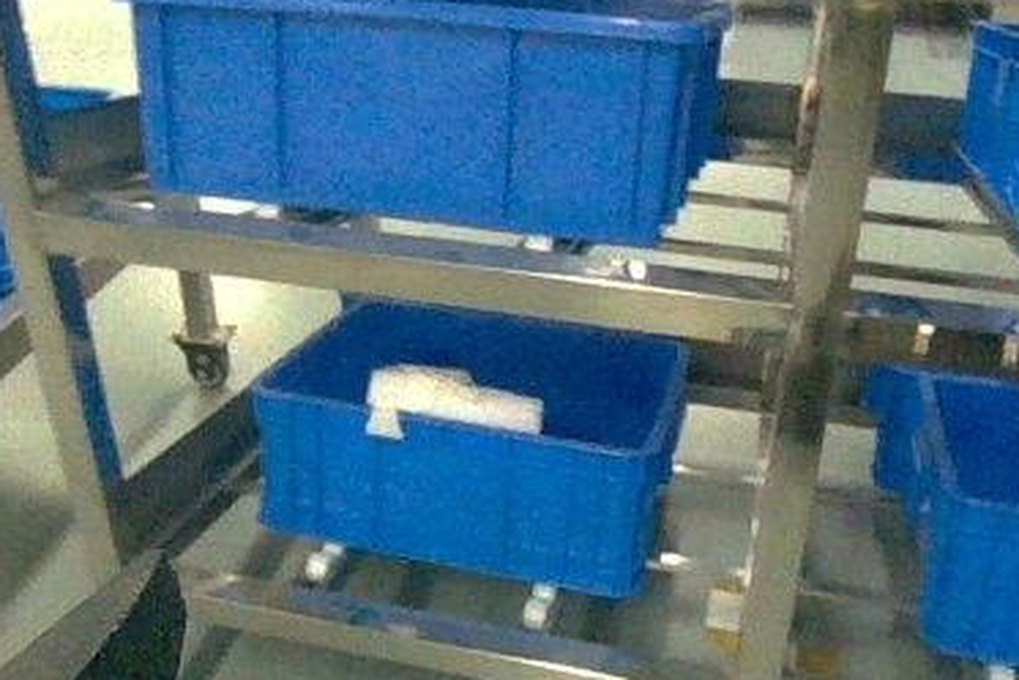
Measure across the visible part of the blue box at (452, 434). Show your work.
True size ~ 42.7 cm
Endpoints: (255, 399), (669, 474)
Size in the image = sqrt((669 - 255)**2 + (474 - 399)**2) = 421 px
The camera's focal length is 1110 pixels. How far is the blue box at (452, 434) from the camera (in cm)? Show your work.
Distance = focal length * true size / size in the image = 1110 * 42.7 / 421 = 112.6 cm
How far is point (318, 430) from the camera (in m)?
1.130
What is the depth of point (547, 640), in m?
1.064
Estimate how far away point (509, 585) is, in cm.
129.2
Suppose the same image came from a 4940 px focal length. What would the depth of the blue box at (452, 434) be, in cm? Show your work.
Distance = focal length * true size / size in the image = 4940 * 42.7 / 421 = 501.0 cm
